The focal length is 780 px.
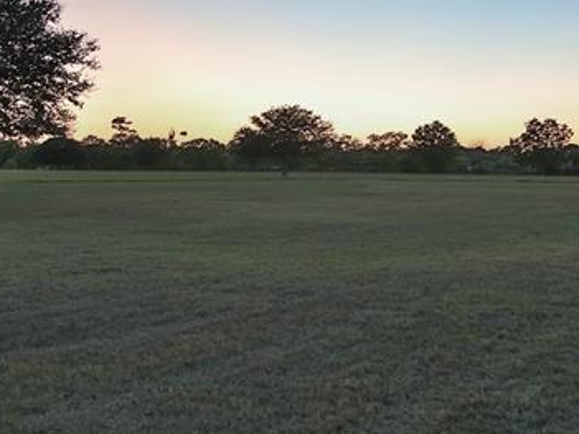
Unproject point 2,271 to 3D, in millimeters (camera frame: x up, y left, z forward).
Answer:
(-638, 3543, 9996)

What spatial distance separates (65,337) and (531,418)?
3.68 metres

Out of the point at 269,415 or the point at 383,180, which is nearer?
the point at 269,415

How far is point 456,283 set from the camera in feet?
28.5

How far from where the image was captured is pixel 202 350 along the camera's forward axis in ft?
19.0

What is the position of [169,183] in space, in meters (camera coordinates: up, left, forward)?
(2.15, 7.29, 48.18)

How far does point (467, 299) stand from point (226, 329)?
252 cm

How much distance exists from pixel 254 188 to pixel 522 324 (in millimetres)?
34562

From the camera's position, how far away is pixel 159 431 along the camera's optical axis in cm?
408

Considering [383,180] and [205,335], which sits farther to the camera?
[383,180]

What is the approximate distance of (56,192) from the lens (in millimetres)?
36254

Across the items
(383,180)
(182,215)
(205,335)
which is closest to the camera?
(205,335)

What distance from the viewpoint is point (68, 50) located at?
2999cm

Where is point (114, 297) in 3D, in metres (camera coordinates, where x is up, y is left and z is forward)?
(-0.78, 1.74, 8.04)

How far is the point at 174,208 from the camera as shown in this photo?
23.8 meters

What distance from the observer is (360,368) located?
5.21 m

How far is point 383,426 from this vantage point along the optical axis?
409cm

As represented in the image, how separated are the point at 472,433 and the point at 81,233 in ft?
41.5

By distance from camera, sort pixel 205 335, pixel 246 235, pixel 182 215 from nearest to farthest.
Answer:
pixel 205 335, pixel 246 235, pixel 182 215

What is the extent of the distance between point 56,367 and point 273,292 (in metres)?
3.17

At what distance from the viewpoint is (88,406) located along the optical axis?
450 centimetres

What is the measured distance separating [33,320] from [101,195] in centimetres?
2661

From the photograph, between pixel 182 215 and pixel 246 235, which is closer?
pixel 246 235
